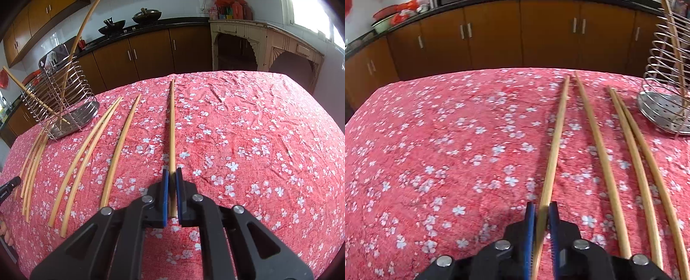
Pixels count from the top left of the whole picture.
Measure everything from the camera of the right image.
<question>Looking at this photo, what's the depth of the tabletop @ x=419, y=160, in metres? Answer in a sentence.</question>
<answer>The depth of the tabletop @ x=419, y=160 is 0.172 metres.</answer>
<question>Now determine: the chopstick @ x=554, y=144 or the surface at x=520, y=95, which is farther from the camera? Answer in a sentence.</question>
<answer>Between the chopstick @ x=554, y=144 and the surface at x=520, y=95, the greater distance from the camera belongs to the surface at x=520, y=95.</answer>
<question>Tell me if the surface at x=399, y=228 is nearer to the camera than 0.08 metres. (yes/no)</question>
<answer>No.</answer>
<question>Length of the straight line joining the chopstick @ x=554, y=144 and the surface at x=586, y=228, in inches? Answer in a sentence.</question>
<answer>As the crow flies, the chopstick @ x=554, y=144 to the surface at x=586, y=228 is 3.0 inches.</answer>
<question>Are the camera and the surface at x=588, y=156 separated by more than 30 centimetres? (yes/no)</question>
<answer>No.</answer>
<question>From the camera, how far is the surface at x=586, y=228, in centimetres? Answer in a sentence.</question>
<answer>The estimated depth of the surface at x=586, y=228 from the camera is 11.2 centimetres.</answer>
